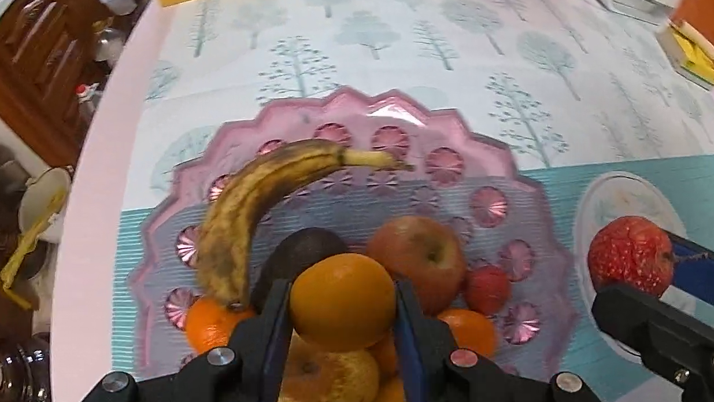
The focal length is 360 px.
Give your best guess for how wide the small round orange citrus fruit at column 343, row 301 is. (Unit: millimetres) I'd say 32 millimetres.
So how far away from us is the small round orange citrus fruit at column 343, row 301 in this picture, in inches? Roughly 3.9 inches from the viewpoint.
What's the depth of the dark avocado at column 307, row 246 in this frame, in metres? It's roughly 0.216 metres from the lens.
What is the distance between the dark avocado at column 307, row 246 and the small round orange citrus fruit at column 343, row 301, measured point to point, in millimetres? Estimated: 119 millimetres.
